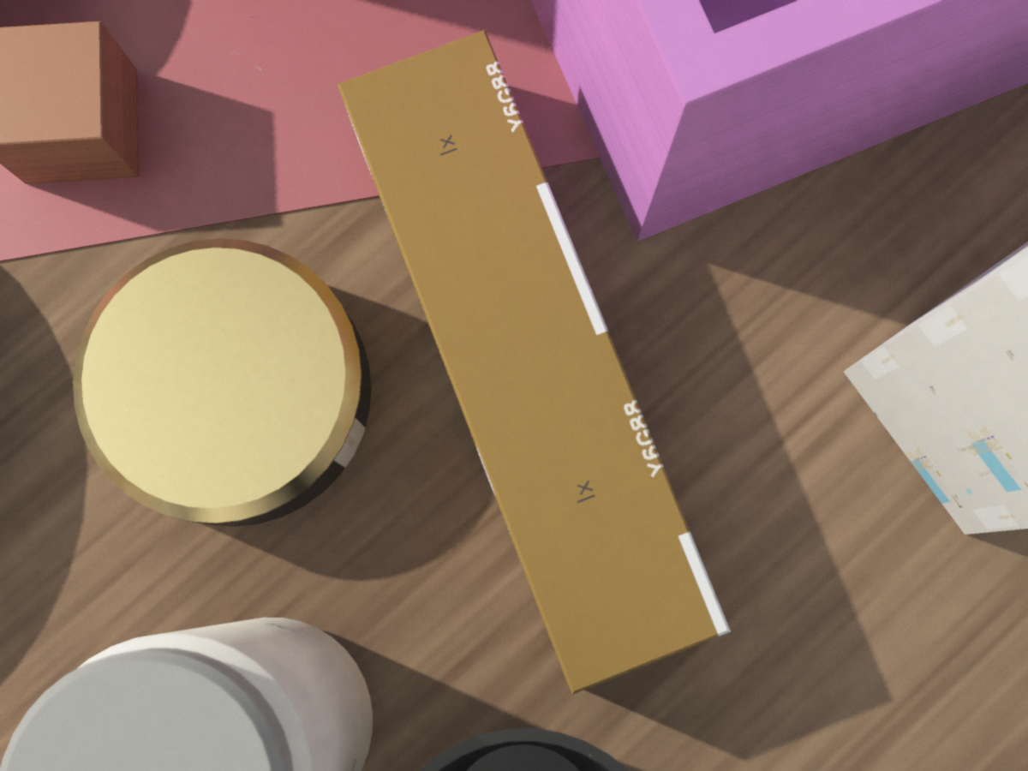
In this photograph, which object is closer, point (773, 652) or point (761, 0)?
point (773, 652)

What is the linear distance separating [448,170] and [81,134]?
110 millimetres

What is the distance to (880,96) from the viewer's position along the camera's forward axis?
1.155 feet

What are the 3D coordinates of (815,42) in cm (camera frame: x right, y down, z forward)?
(7.0, -8.0, 28.9)

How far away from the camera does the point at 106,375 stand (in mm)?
363

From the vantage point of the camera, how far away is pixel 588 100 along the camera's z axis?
391mm

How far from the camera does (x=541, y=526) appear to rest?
35.1 cm

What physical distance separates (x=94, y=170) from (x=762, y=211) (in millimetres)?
216

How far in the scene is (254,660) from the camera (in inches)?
10.62

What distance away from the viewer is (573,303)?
361 millimetres

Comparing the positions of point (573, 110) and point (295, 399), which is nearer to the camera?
point (295, 399)

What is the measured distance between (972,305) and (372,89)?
0.184 meters

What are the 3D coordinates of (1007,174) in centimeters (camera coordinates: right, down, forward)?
(16.2, -6.9, 40.8)

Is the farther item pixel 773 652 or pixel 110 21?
pixel 110 21

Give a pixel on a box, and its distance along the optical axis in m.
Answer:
[532,363], 0.358 m

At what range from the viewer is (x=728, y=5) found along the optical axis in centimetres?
41.4

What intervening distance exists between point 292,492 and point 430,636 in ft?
0.215

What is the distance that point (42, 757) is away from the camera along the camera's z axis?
0.247 meters
